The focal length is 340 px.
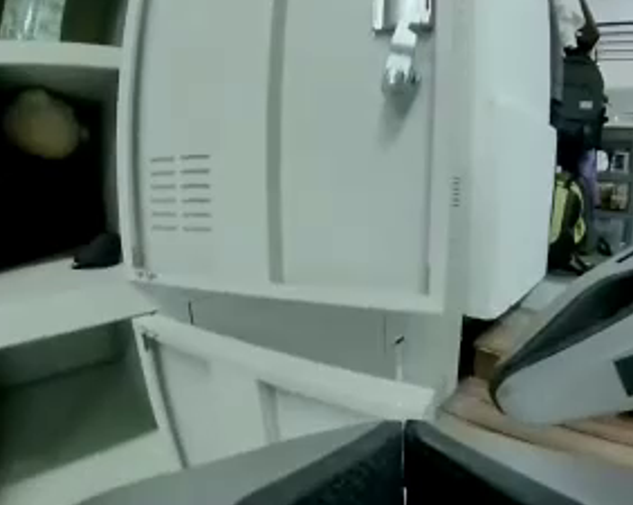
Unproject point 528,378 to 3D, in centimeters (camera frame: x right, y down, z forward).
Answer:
(8.5, 5.3, 11.6)

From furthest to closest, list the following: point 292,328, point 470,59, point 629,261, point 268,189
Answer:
point 470,59
point 292,328
point 268,189
point 629,261

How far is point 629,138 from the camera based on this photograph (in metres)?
1.612

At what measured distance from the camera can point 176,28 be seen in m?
0.256

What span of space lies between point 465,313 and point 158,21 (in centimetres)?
77.6

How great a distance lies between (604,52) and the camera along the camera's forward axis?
4.367 meters

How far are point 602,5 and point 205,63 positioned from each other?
805.2cm

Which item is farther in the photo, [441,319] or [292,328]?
[441,319]

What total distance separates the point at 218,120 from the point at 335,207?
11.2 centimetres

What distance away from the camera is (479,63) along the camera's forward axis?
0.642 meters

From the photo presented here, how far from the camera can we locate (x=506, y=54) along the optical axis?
0.672m

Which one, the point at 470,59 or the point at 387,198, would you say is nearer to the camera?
the point at 387,198

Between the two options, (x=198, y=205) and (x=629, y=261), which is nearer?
(x=629, y=261)

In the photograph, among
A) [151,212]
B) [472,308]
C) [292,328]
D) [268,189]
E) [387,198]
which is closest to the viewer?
[387,198]

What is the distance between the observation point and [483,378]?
0.778 metres

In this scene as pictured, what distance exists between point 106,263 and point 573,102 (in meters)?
1.698

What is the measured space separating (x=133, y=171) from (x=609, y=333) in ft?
1.134

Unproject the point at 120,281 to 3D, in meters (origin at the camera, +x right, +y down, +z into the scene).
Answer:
(-0.179, 0.025, 0.303)

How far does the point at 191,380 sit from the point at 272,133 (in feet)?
0.772

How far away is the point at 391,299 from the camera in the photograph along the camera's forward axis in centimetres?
20.5

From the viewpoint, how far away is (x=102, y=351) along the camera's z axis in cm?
62.8

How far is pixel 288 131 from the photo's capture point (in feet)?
0.737

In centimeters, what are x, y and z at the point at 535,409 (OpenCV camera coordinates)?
(8.9, 6.8, 11.5)
